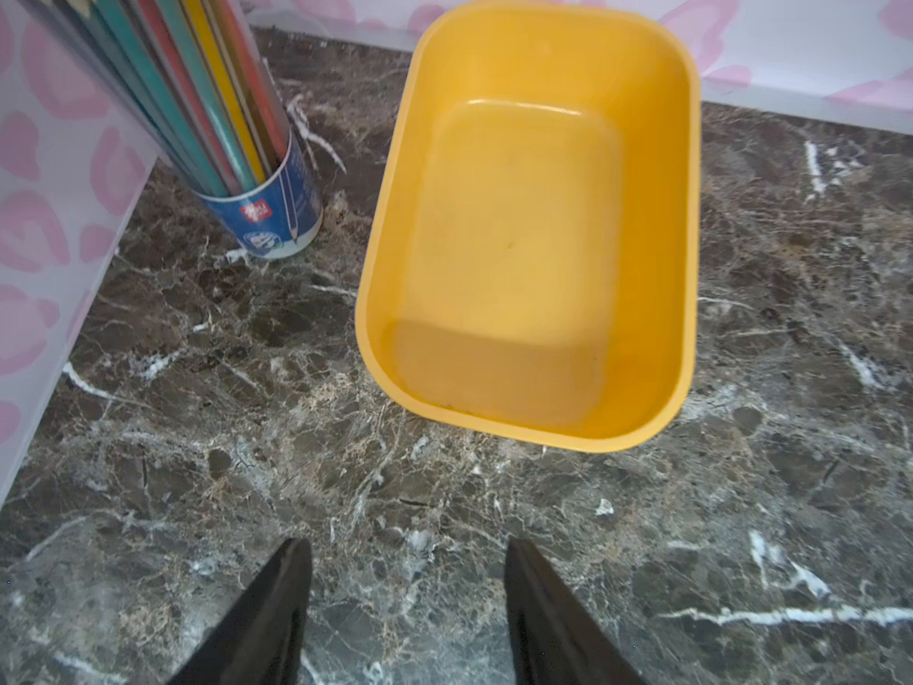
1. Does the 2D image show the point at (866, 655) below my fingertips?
Yes.
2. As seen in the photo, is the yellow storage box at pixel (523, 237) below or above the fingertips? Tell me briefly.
The yellow storage box at pixel (523, 237) appears above the fingertips in the photo.
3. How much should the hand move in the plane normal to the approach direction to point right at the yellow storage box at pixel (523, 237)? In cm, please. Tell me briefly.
Go 8.2 cm right and 2.7 cm up.
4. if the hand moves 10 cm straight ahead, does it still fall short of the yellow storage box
yes
